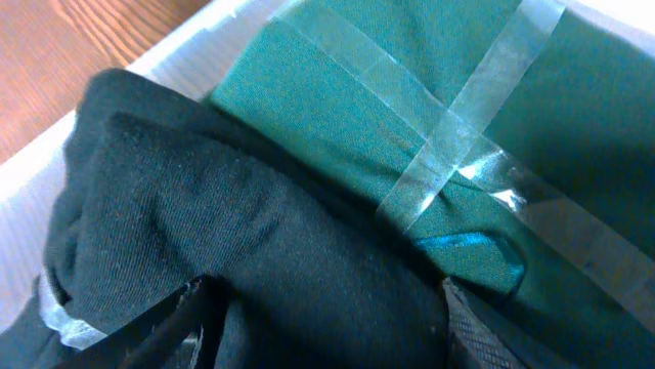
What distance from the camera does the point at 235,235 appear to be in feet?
0.30

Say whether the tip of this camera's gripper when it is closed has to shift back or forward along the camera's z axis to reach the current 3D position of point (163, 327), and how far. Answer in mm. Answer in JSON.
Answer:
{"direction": "back", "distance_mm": 27}

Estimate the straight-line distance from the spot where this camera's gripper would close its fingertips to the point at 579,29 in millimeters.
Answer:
132

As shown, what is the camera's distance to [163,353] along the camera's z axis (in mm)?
68

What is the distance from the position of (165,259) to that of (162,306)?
22 mm

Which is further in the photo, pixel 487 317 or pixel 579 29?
pixel 579 29

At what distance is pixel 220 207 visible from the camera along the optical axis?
9.2 cm

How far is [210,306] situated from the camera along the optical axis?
3.36 inches

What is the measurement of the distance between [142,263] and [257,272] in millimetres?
32

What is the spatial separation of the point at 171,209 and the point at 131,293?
0.083 feet

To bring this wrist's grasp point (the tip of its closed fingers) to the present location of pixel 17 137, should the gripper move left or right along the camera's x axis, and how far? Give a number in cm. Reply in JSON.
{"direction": "left", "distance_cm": 29.0}

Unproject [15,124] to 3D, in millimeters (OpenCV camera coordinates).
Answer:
(-298, -57, 318)

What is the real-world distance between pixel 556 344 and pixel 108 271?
0.13 m

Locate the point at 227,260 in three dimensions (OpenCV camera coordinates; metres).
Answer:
(-0.027, 0.022, 0.092)

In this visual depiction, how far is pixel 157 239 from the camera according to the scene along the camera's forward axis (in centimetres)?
9.3

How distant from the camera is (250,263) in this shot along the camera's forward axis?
0.09 metres

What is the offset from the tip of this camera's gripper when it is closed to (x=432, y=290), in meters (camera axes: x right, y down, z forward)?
(0.030, -0.005, -0.002)

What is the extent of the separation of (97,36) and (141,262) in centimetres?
36.4

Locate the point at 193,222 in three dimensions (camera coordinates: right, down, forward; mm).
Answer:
(-36, 11, 92)

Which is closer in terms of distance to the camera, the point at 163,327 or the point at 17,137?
the point at 163,327

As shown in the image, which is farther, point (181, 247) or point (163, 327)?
point (181, 247)

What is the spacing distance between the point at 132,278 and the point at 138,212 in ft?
0.06

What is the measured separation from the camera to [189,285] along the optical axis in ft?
0.28

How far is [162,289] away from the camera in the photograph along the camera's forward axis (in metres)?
0.09

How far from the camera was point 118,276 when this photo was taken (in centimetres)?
9.1

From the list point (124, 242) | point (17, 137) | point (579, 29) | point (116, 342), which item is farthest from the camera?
point (17, 137)

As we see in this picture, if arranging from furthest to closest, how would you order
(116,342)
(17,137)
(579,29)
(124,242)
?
(17,137)
(579,29)
(124,242)
(116,342)
